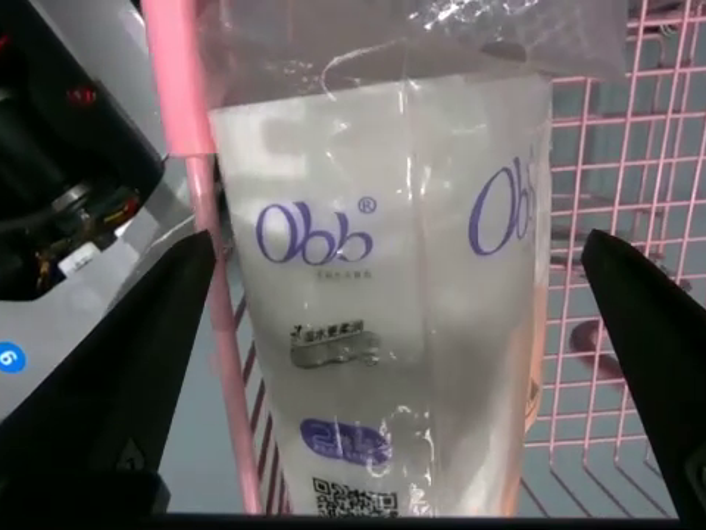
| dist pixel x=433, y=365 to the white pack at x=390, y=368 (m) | 0.010 |
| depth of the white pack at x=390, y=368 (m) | 0.120 |
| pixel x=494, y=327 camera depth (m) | 0.126 |
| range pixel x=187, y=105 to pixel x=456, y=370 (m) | 0.098 |
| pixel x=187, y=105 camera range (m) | 0.128 |
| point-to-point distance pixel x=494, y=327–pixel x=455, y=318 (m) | 0.014 |
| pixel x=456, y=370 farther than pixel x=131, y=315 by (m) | 0.024 |
